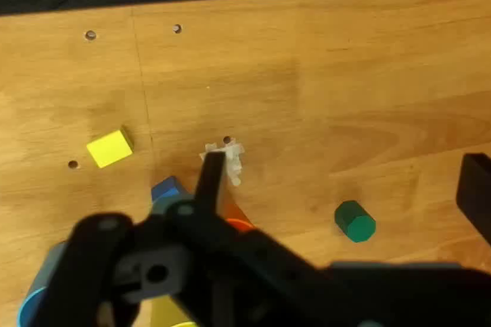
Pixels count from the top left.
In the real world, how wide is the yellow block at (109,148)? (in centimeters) approximately 2.9 centimeters
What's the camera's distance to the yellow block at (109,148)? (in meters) approximately 0.416 meters
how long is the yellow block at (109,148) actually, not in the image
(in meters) approximately 0.041 meters
